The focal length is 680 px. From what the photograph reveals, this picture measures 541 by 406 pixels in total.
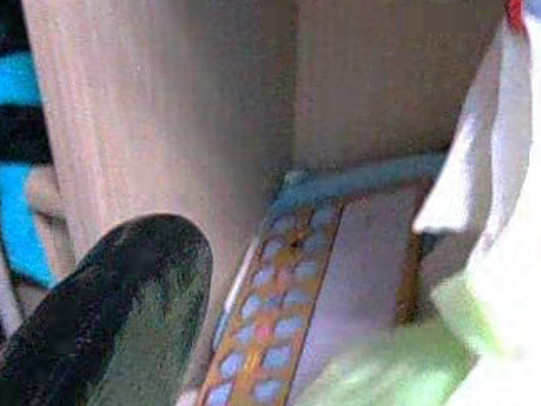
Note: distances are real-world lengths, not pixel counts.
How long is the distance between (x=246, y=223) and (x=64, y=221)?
0.855 ft

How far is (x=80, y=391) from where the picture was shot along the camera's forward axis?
65 mm

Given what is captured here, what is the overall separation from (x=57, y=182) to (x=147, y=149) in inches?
2.76

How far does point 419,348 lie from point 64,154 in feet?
0.91

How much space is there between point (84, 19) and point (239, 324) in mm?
368

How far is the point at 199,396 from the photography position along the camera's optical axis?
680 mm

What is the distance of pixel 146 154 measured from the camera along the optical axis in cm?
55.7

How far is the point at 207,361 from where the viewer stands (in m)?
0.73

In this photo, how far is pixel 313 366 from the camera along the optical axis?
62.8 centimetres

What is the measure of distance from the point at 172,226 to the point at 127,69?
1.417ft

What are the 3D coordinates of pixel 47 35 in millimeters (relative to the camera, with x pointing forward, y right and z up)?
(451, -136, 104)

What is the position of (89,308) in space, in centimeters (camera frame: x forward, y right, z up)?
(7.4, -1.9, -1.1)

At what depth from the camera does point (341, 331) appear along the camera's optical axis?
644 mm

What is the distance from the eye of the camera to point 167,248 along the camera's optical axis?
92mm

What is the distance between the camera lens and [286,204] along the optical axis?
81.7 cm

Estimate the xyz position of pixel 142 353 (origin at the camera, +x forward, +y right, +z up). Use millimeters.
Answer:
(79, -14, -17)

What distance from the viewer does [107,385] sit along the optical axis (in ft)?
0.23

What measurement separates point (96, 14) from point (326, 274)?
1.163ft
